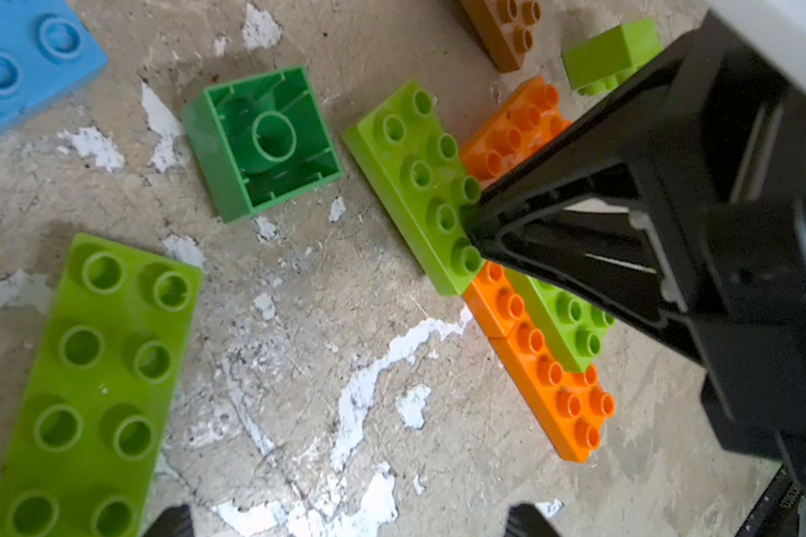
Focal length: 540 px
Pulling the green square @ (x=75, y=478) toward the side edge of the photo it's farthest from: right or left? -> right
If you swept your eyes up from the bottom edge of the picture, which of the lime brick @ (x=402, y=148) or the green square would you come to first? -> the green square
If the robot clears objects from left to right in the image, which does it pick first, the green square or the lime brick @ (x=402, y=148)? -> the green square
